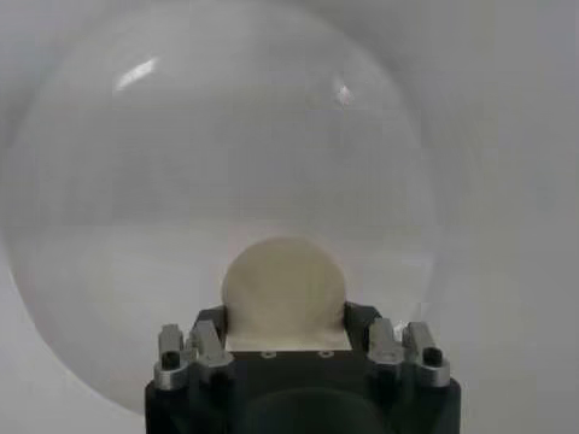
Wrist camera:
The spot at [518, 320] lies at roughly 375 mm from the camera.
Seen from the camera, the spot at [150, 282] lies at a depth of 296 mm.
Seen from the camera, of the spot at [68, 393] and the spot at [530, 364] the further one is the spot at [530, 364].
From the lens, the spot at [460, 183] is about 353 mm away.
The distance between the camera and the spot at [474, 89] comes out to 351 mm.
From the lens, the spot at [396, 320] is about 331 mm away.
